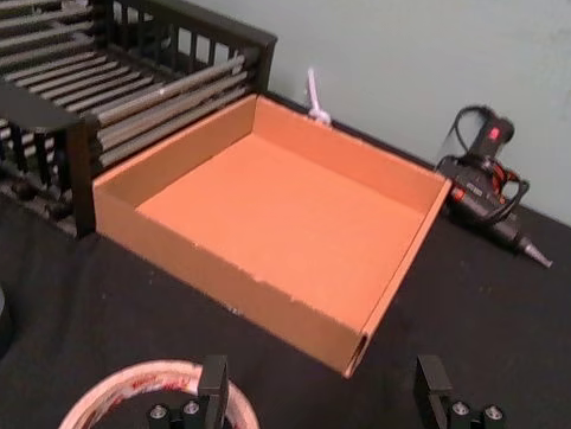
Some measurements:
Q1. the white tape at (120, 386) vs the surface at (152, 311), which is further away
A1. The surface at (152, 311), I'd say.

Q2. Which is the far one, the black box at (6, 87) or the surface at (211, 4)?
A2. The surface at (211, 4) sits farther back.

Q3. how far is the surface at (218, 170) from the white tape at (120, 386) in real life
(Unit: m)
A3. It's about 0.214 metres.

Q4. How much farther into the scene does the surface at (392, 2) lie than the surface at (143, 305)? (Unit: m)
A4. Just about 0.163 metres.

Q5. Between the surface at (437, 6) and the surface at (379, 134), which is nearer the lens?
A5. The surface at (437, 6) is closer.

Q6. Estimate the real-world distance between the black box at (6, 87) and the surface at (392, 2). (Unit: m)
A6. Straight line: 0.338 metres.

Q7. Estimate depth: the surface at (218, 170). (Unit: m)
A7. About 0.405 metres.

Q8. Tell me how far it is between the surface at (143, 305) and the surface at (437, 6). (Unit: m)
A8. I'd say 0.364 metres.

